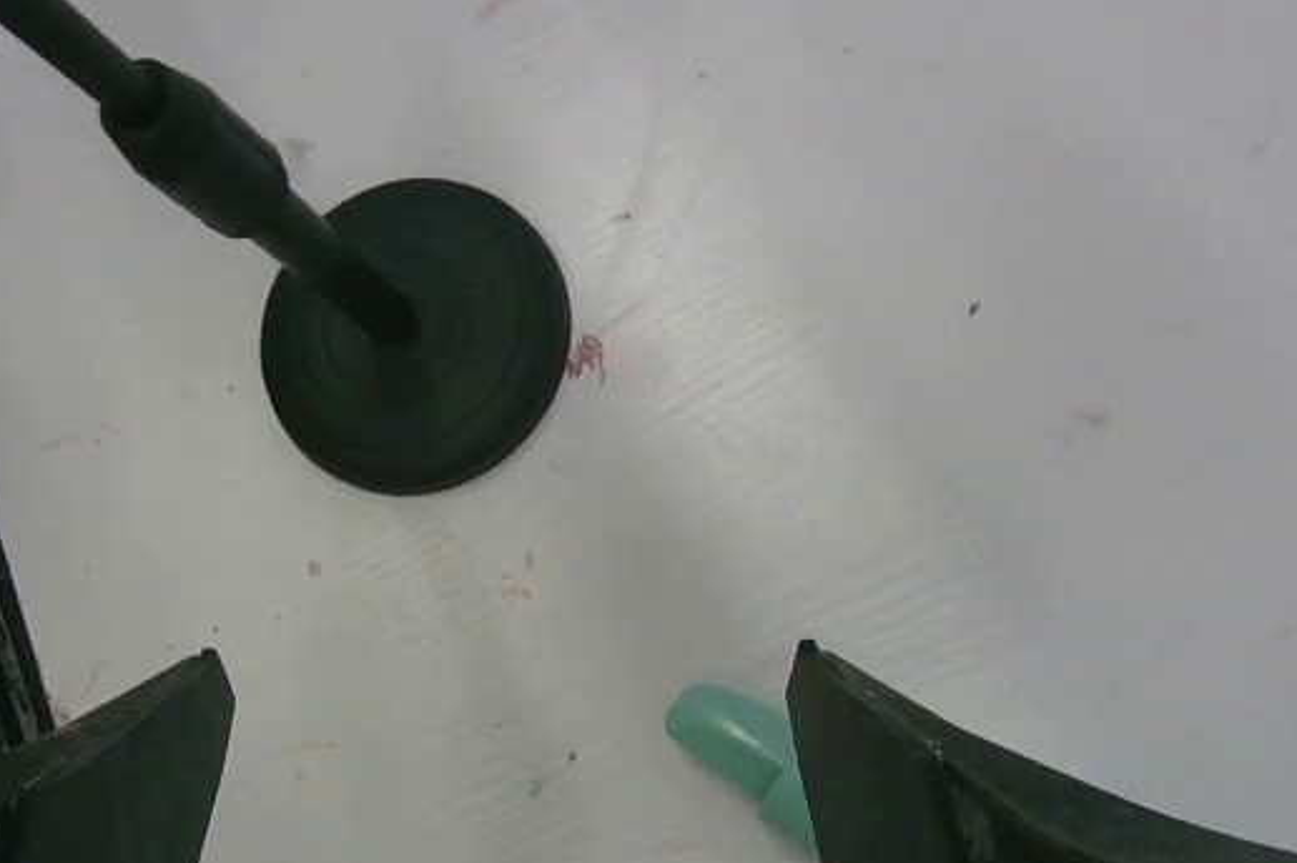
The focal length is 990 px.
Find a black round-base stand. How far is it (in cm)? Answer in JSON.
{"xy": [410, 415], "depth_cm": 32.5}
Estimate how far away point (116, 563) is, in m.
0.362
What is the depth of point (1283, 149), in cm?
28.1
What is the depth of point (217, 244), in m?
0.370
